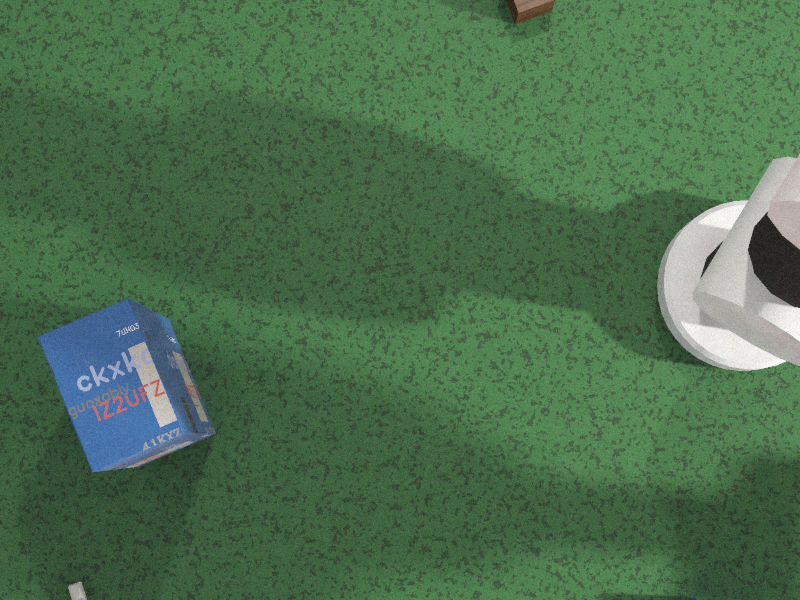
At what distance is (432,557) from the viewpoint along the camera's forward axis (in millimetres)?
1081

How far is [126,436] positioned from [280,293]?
0.725 ft

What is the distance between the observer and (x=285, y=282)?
1.100 m

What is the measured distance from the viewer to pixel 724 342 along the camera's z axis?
1063 millimetres

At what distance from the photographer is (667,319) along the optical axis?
1084mm

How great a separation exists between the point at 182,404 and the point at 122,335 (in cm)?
7.3

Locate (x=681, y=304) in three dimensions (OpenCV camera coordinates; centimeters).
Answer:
(21.3, 0.3, 106.5)

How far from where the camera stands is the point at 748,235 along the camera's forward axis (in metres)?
0.920

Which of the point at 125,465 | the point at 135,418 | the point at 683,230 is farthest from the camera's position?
the point at 683,230

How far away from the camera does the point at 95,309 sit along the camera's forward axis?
109.8cm

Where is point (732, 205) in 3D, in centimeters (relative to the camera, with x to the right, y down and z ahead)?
(25.4, -7.2, 107.4)

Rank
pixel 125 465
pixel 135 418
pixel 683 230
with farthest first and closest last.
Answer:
1. pixel 683 230
2. pixel 125 465
3. pixel 135 418

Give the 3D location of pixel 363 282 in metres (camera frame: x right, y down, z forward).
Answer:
(-0.029, -0.014, 1.101)

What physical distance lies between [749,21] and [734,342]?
0.263 metres

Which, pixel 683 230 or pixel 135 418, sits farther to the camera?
pixel 683 230

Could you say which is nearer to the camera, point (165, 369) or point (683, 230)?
point (165, 369)

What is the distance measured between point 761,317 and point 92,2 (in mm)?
583

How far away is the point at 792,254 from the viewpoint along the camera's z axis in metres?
0.801

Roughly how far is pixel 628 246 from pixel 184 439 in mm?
378

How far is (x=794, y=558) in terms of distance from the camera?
1.082 m

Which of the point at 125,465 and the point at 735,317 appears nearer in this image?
the point at 735,317

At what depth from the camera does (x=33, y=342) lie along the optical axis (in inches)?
43.10

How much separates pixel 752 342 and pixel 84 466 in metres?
0.511
